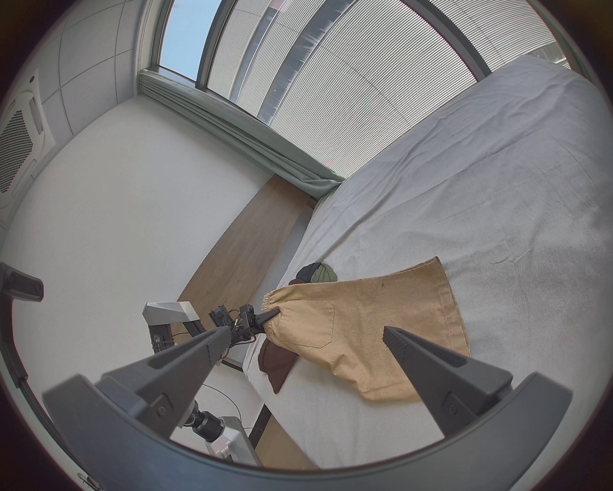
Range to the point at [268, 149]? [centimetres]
approximately 120.6 cm
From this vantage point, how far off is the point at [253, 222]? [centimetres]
approximately 118.0 cm
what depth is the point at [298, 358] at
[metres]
approximately 0.483 m
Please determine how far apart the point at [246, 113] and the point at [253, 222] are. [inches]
approximately 37.4 in
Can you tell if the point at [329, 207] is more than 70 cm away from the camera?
yes
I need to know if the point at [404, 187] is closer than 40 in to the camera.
yes
